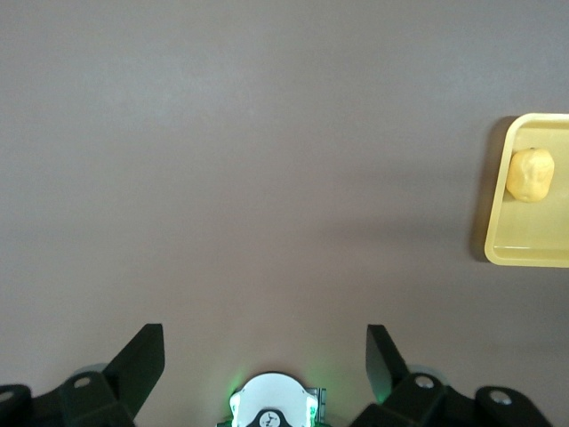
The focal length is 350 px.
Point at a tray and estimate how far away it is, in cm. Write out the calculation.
Pixel: (528, 233)
Edges: (526, 114), (526, 265)
Span in the image = 265 - 114 = 151 px
Physical span ≈ 25.7 cm
Depth = focal length · physical span / span in the image = 350 · 25.7 / 151 = 59.6 cm
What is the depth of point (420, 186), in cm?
58.8
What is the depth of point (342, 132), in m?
0.570
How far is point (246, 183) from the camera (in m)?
0.595
